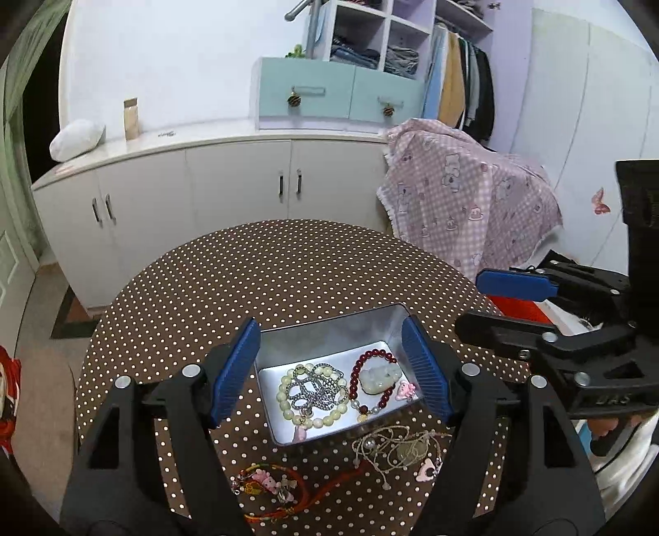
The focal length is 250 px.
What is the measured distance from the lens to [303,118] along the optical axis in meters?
0.891

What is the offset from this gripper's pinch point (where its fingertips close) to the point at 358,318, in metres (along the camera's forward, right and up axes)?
(0.092, 0.025, -0.022)

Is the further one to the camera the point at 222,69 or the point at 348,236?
the point at 222,69

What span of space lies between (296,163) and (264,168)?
121 mm

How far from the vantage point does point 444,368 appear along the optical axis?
0.078m

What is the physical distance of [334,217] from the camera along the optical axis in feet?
3.607

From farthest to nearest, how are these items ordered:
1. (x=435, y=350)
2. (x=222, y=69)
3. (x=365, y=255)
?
(x=222, y=69), (x=365, y=255), (x=435, y=350)

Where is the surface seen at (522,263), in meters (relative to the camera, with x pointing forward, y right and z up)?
(0.952, 0.903, -0.041)

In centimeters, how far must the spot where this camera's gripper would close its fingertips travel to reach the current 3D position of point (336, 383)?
12.6

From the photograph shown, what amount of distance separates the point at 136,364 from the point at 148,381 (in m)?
0.027

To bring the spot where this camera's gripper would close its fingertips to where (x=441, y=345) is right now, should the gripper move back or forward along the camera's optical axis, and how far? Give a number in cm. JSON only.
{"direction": "back", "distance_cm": 3.9}

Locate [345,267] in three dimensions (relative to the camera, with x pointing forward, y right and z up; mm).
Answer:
(371, 21, -18)

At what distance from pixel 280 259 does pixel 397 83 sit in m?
0.990

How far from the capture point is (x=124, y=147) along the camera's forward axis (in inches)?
27.11

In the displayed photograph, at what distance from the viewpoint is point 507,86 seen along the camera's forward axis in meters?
0.910

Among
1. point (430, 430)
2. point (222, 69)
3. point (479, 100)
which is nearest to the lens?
point (430, 430)

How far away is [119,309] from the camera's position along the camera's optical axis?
242 mm

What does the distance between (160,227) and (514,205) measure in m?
1.351

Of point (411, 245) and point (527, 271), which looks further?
point (411, 245)

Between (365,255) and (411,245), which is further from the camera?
(411,245)

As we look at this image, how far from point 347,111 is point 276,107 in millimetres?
292

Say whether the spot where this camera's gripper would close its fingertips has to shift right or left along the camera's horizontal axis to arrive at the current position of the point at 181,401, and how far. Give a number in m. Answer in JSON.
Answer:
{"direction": "left", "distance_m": 0.044}

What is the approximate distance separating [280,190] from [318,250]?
1.993 ft

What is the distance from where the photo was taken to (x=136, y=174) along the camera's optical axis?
662 millimetres

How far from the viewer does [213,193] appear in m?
0.832

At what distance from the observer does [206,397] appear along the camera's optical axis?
6.4 cm

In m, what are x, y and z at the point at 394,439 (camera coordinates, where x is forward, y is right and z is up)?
(0.179, 0.057, -0.165)
